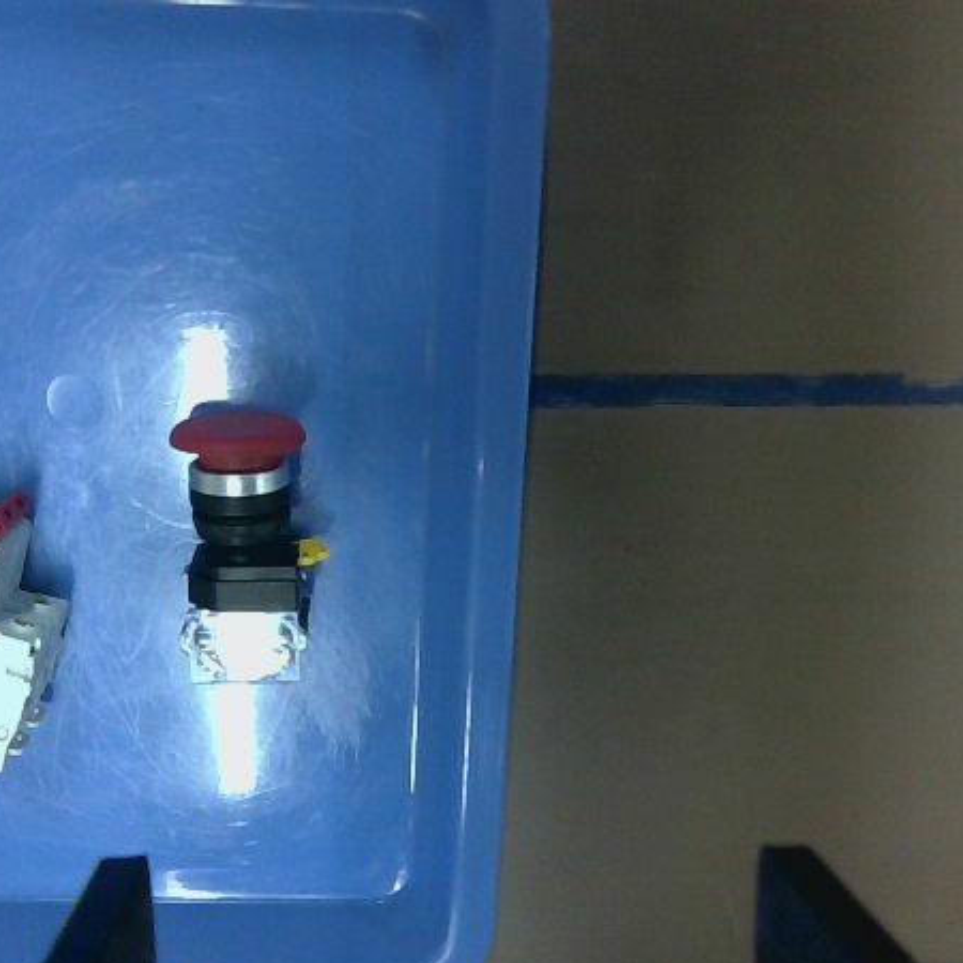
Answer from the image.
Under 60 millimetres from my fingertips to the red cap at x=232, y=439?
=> No.
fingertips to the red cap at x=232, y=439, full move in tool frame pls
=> 51 millimetres to the left, then 66 millimetres up, then 116 millimetres forward.
